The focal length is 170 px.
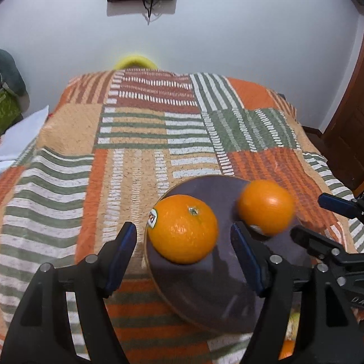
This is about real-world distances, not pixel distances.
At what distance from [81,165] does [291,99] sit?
5.763ft

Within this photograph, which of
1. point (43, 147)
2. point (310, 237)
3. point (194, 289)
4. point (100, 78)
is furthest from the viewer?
point (100, 78)

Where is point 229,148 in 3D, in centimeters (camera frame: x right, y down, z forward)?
(8.3, -5.9, 29.1)

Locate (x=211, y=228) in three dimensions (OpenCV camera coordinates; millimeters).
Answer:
(25, 39, 141)

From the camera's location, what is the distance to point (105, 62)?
0.835m

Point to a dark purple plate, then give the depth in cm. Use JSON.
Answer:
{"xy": [201, 286], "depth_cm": 13.7}

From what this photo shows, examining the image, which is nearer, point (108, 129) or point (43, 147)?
point (43, 147)

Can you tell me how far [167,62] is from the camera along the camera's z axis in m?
0.934

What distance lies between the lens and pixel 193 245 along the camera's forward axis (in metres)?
0.129

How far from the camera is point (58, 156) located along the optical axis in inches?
8.49

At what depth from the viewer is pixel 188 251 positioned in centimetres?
12.9

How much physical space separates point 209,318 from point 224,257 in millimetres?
68

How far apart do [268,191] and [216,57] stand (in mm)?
1172

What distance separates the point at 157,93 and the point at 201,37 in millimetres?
881

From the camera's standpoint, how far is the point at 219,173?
0.258 meters

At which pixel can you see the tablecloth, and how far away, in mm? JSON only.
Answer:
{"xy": [142, 134], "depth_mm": 281}

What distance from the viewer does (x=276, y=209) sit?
0.150 meters

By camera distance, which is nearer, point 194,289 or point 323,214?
point 194,289

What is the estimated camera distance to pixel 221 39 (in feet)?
2.720
